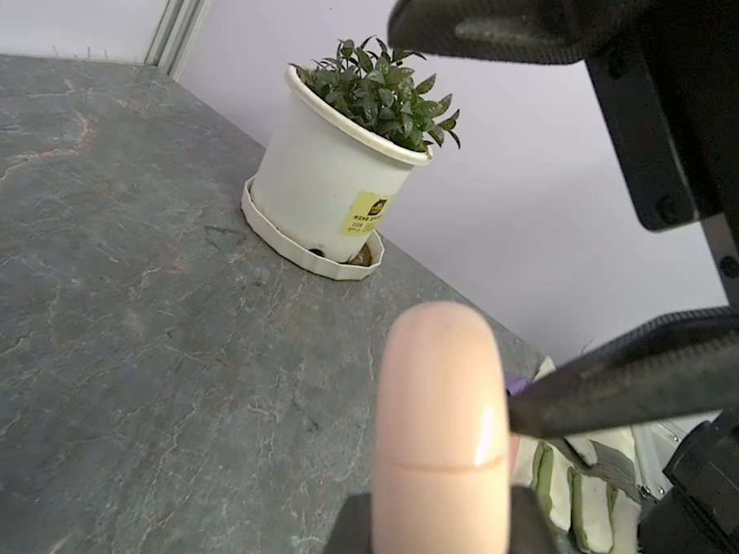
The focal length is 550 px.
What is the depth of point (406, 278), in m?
0.650
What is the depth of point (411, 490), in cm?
7.2
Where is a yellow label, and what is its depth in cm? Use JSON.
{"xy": [365, 215], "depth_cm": 54.8}
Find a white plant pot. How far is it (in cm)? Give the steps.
Position in the image: (332, 171)
Endpoints: (271, 138), (385, 214)
Span in the image = sqrt((385 - 271)^2 + (214 - 138)^2) = 137 px
Real span ≈ 13.2 cm
Distance = focal length * real span / span in the image = 550 * 13.2 / 137 = 53.0 cm
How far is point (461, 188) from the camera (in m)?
0.757
